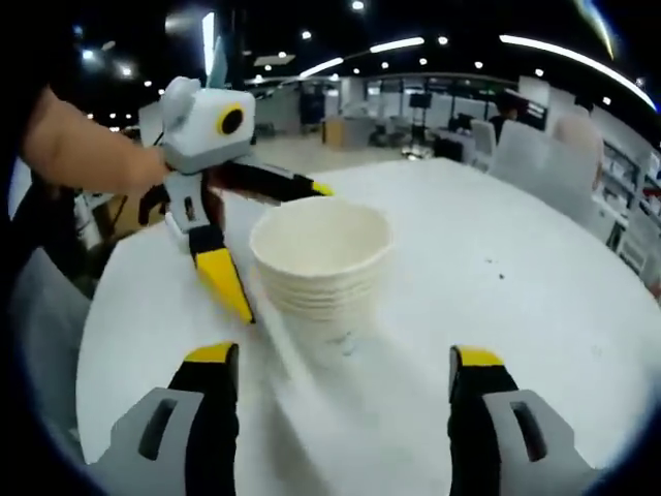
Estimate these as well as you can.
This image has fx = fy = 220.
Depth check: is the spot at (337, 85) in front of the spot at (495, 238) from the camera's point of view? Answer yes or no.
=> No.
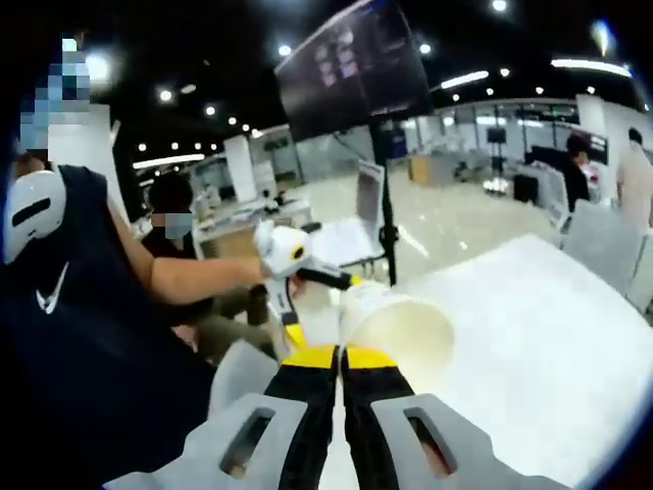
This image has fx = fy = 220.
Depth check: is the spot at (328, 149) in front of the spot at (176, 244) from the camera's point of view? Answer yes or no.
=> No.
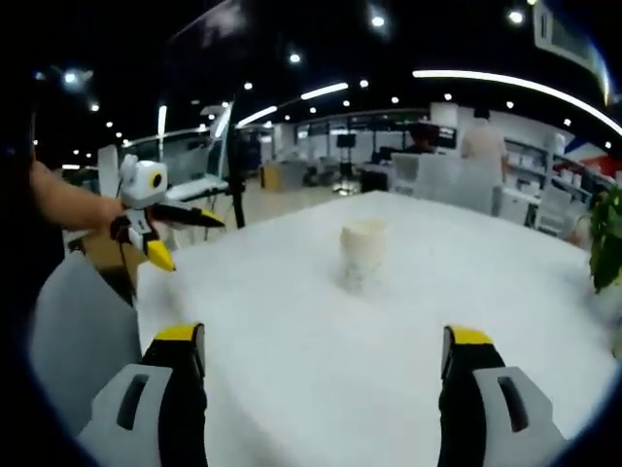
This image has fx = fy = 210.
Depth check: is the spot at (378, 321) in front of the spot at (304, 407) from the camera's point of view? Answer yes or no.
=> No.
